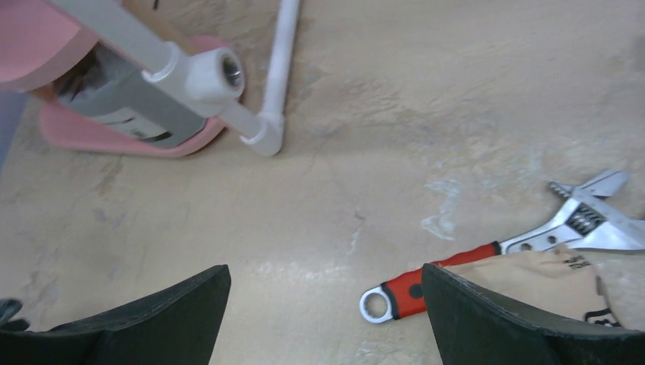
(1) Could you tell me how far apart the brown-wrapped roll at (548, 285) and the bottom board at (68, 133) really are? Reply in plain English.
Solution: The brown-wrapped roll at (548, 285) and the bottom board at (68, 133) sit about 25.0 inches from each other.
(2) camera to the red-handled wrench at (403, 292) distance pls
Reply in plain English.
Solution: From where the picture was taken, the red-handled wrench at (403, 292) is about 11.4 inches away.
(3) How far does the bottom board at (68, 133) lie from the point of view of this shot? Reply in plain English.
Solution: Along the camera's viewing axis, the bottom board at (68, 133) is 20.0 inches out.
